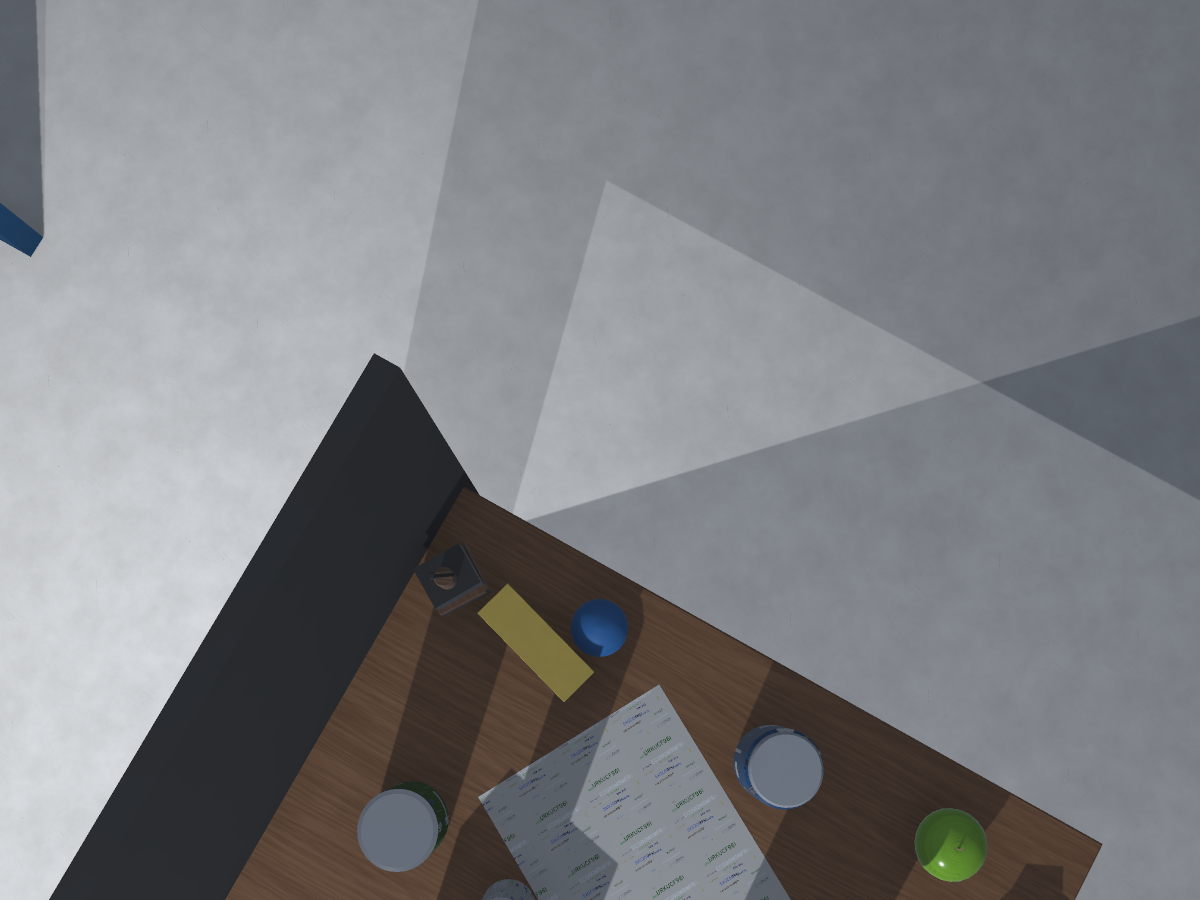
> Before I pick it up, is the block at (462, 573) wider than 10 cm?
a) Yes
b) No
b)
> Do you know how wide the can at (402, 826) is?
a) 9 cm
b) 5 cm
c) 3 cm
a)
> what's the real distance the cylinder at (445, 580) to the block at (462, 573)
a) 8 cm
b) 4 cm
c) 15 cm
b)
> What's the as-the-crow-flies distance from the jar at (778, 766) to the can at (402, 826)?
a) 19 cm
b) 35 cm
b)
